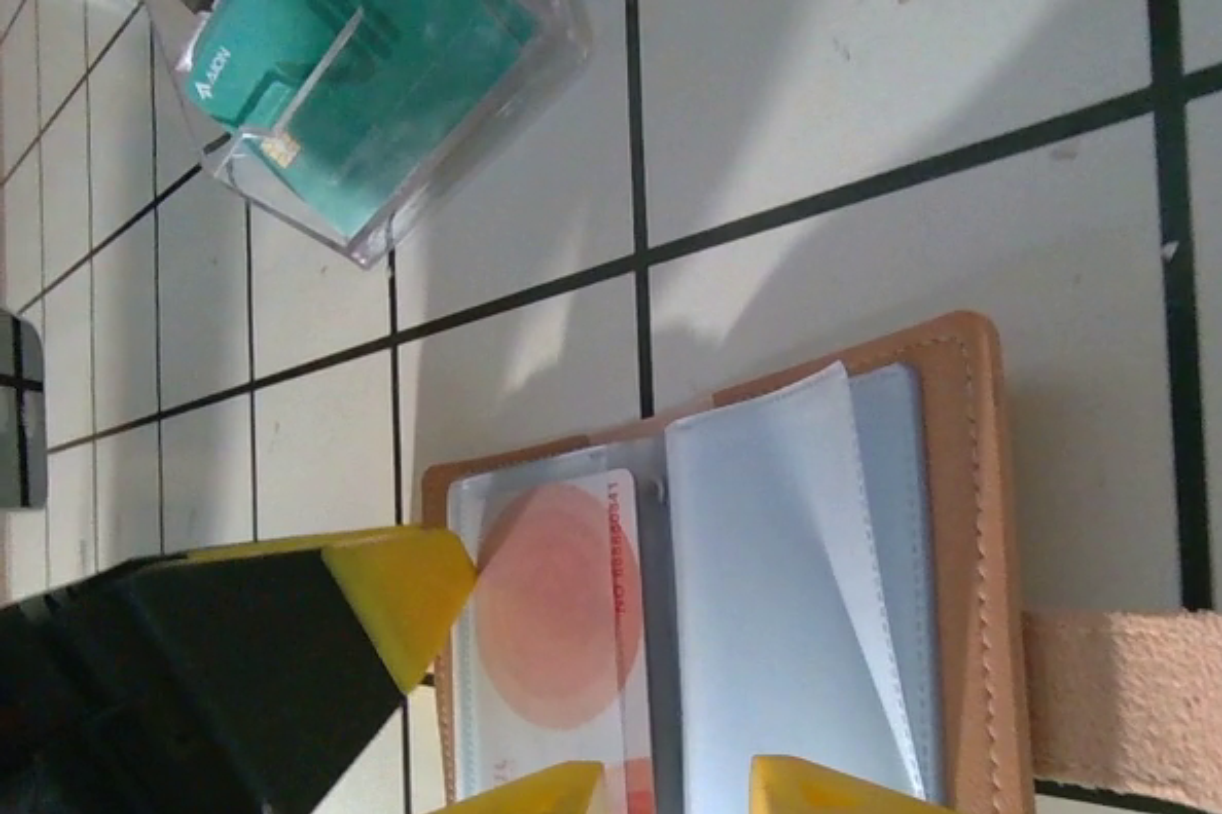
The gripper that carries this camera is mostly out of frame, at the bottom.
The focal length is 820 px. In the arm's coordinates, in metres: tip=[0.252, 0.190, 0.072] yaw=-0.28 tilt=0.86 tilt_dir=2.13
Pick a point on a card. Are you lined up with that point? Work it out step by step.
Card: pixel (546, 597)
Spot straight below the gripper: (879, 727)
Offset right in the image ~ -0.076 m
Offset up in the image ~ 0.020 m
Image right, in the arm's axes = (cos(yaw), sin(yaw)) = (cos(-0.28), sin(-0.28)) = (0.961, -0.276)
Image up, in the arm's axes = (-sin(yaw), cos(yaw)) = (0.276, 0.961)
Move = offset right * image right + offset up * image up = -0.076 * (0.961, -0.276) + 0.020 * (0.276, 0.961) = (-0.068, 0.040) m
New position = tip + move = (0.252, 0.190) + (-0.068, 0.040) = (0.184, 0.230) m
Distance to move = sqrt((-0.068)**2 + 0.040**2) = 0.079 m
Lined up (within 0.02 m)? 0.079 >= 0.02, so no
